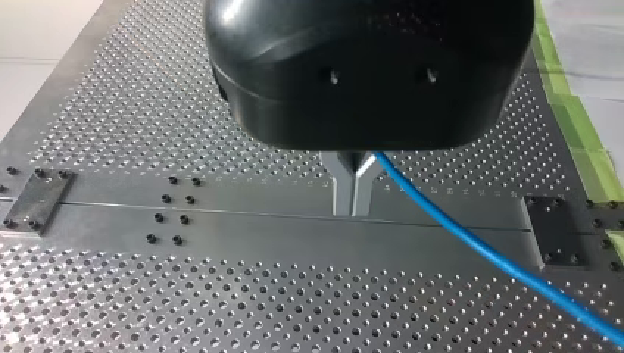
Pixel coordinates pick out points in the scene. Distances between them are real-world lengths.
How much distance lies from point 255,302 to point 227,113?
30.8 cm

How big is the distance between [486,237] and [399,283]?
0.412 ft

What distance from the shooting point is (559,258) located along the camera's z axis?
50.6 cm

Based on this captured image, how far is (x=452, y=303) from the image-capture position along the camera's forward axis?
0.47m

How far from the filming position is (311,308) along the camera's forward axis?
0.47m

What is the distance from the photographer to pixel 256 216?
1.783 feet

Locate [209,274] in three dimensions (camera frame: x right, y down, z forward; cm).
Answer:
(-11.8, 9.2, 49.3)

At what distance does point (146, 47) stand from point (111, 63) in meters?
0.07

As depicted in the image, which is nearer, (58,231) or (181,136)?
(58,231)

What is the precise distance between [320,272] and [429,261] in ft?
0.41

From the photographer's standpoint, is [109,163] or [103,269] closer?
[103,269]

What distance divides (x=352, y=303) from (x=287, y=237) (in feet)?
0.36

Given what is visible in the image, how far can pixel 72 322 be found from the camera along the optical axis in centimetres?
45.9

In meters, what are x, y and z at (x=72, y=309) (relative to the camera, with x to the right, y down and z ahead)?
(-0.253, 0.124, 0.465)

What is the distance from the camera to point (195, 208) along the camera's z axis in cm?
55.0

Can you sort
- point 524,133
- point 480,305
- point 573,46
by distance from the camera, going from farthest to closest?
point 573,46 > point 524,133 > point 480,305

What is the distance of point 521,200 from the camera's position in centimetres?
56.3

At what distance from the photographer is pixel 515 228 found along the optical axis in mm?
538

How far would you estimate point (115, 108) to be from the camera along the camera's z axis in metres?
0.67

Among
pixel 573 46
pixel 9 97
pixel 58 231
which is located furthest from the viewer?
pixel 9 97

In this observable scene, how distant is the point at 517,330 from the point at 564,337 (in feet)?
0.15

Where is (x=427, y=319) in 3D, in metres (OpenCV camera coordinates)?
(0.114, 0.134, 0.462)

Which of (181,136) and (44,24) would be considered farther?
(44,24)
